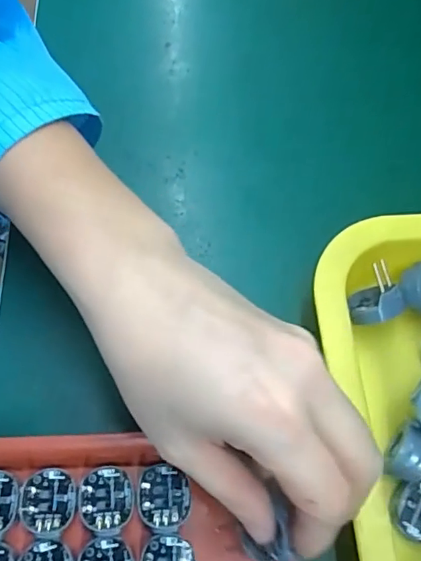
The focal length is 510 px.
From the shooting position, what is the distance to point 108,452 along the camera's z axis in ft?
0.771

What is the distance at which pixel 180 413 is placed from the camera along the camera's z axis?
0.175m

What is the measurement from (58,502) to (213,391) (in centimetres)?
11.2

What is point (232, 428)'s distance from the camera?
16.6cm

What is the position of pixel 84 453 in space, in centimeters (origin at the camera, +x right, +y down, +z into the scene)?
(-6.0, 8.1, 23.3)

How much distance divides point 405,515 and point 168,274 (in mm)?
157

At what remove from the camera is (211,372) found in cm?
16.9

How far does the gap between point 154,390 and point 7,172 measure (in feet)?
0.365

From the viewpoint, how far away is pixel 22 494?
0.226 meters

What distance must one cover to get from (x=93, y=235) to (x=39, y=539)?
0.137 metres

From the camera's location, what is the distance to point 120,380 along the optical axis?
0.194m

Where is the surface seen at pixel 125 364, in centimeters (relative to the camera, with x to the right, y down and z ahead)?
(-3.2, 3.1, 18.7)

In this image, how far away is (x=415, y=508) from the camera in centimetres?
24.1

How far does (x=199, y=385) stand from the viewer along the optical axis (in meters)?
0.171

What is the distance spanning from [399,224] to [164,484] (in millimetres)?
175

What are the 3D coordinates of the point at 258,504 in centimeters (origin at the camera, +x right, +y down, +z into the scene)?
(1.7, 8.5, 19.7)

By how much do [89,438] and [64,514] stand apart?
3.5 centimetres

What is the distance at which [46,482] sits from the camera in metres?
0.229
